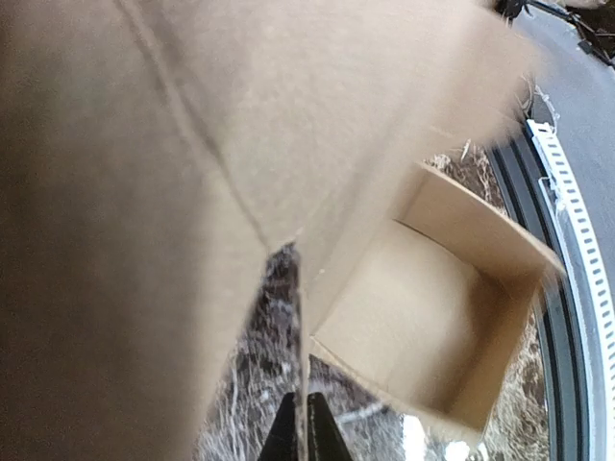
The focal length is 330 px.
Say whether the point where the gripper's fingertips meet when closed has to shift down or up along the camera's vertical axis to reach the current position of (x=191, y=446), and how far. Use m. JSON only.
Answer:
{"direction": "down", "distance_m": 0.074}

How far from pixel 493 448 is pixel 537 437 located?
4.9cm

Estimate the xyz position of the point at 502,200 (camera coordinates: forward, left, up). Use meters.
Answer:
(0.246, -0.174, 0.027)

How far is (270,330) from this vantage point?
0.633 feet

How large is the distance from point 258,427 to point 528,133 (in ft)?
1.191

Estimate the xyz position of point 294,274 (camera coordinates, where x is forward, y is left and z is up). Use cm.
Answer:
(20.6, 0.3, -2.7)

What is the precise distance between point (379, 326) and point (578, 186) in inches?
11.07

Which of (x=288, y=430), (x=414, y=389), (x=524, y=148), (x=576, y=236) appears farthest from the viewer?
(x=524, y=148)

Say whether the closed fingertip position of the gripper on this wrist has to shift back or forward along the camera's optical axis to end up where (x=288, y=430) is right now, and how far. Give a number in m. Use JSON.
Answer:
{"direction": "back", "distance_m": 0.023}

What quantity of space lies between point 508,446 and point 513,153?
0.258 meters

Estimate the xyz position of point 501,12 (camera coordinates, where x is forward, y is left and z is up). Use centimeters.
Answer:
(23.4, -20.0, 21.7)

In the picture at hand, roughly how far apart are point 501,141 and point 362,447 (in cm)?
28.7

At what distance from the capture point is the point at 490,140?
268 millimetres

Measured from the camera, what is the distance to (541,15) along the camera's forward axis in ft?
1.353

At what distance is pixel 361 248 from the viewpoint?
0.219m

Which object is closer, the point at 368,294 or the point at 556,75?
the point at 368,294

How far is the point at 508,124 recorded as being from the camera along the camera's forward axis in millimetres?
281

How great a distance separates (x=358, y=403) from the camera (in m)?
0.182

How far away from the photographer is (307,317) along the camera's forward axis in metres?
0.198

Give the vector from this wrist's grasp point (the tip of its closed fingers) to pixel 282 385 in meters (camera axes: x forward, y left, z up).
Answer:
(0.090, 0.013, -0.038)

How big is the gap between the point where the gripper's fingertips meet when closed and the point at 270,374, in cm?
9.9

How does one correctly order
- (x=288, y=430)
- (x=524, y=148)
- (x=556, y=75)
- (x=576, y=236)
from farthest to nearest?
(x=556, y=75) → (x=524, y=148) → (x=576, y=236) → (x=288, y=430)

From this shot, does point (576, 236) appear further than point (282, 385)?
Yes

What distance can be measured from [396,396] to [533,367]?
4.99 inches

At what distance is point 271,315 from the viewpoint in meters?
0.196

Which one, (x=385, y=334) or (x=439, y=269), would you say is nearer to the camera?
(x=385, y=334)

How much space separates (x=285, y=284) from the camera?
8.01 inches
